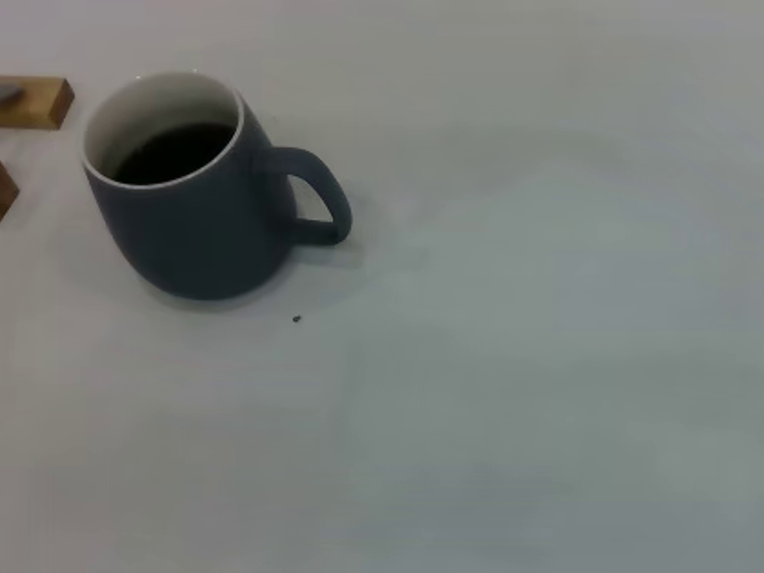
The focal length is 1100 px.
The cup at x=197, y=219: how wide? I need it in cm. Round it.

9 centimetres

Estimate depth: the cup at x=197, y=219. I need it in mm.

550 millimetres

